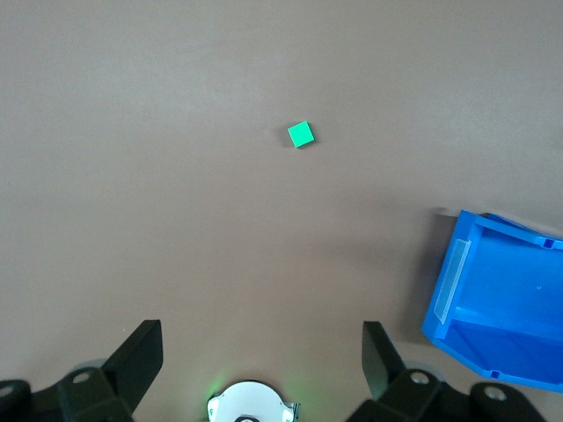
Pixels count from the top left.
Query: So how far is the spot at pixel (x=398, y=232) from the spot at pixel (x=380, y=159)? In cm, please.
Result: 14 centimeters
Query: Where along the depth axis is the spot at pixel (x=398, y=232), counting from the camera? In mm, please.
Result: 644 millimeters
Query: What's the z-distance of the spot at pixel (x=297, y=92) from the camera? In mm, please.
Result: 600 millimeters
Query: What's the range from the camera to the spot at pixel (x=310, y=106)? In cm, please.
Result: 60 centimeters
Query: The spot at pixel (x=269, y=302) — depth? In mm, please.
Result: 692 millimeters
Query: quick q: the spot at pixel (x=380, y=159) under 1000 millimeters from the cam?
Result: Yep
